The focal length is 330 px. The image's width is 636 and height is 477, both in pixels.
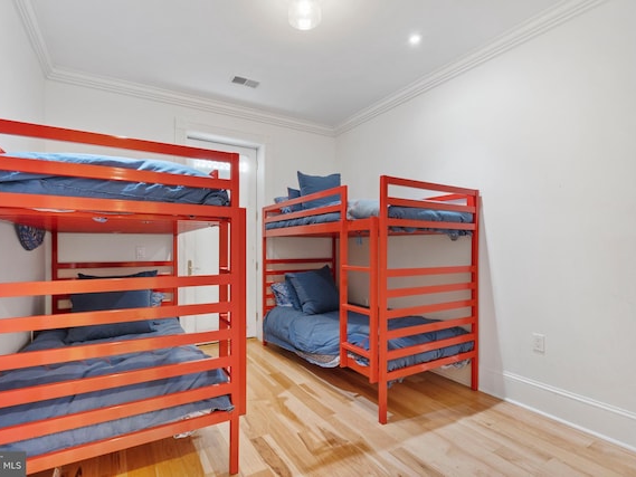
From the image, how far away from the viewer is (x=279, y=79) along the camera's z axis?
2.91 meters

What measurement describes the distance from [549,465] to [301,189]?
2500 millimetres

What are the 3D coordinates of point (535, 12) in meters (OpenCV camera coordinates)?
(1.35, -1.40, 2.12)

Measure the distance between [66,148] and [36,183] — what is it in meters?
1.94

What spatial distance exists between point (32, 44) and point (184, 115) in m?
1.19

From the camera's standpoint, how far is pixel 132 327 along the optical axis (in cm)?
227

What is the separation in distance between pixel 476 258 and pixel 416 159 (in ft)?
3.49

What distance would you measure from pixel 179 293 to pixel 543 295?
9.68 ft

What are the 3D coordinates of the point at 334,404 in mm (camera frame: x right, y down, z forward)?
(109, 1111, 2232)

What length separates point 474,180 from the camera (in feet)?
8.51

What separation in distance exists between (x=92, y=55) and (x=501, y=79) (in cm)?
304

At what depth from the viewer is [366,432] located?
190 centimetres

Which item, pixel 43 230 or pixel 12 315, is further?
pixel 43 230

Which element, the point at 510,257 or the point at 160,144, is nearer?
the point at 160,144

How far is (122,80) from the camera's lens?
288cm

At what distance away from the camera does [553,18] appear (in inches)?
82.9

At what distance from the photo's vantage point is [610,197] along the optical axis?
6.27 ft

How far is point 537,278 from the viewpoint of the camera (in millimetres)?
2219

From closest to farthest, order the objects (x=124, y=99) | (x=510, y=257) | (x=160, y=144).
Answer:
1. (x=160, y=144)
2. (x=510, y=257)
3. (x=124, y=99)

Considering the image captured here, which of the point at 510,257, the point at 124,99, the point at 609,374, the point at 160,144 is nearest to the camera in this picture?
the point at 160,144

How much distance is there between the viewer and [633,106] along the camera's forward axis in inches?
72.2

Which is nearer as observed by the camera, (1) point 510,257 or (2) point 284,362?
(1) point 510,257

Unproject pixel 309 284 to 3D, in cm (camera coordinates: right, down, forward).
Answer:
(-9, 45, 329)
